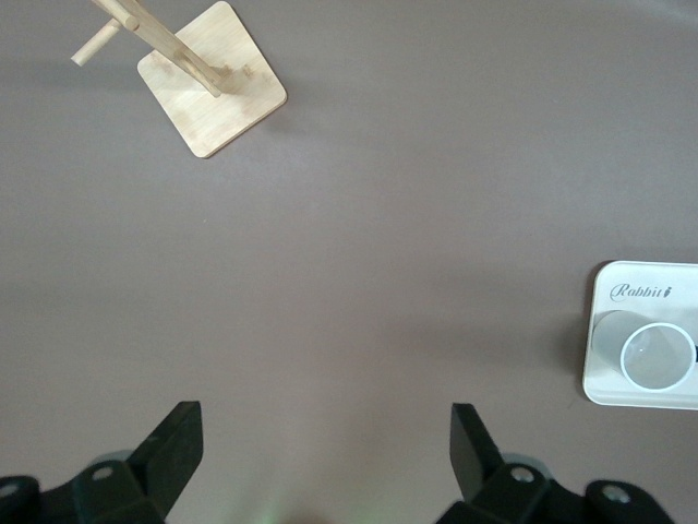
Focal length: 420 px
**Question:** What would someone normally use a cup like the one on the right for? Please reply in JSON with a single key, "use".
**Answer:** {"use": "holding drinks"}

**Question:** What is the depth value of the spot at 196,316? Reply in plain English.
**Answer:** The depth at the spot at 196,316 is 65.1 cm.

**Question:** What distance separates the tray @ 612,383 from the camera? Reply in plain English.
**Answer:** From the viewpoint of this photo, the tray @ 612,383 is 63.2 cm away.

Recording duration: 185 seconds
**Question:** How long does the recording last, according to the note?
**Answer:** The recording lasts 185 seconds.

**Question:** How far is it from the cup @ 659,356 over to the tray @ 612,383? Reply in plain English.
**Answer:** Measured point to point, the cup @ 659,356 and the tray @ 612,383 are 8.0 cm apart.

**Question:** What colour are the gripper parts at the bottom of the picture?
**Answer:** The gripper parts are black.

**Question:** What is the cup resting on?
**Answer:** a tray with "Rabbit" lettering

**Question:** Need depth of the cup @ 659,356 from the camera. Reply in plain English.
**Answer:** The z-distance from the camera to the cup @ 659,356 is 58.1 cm.

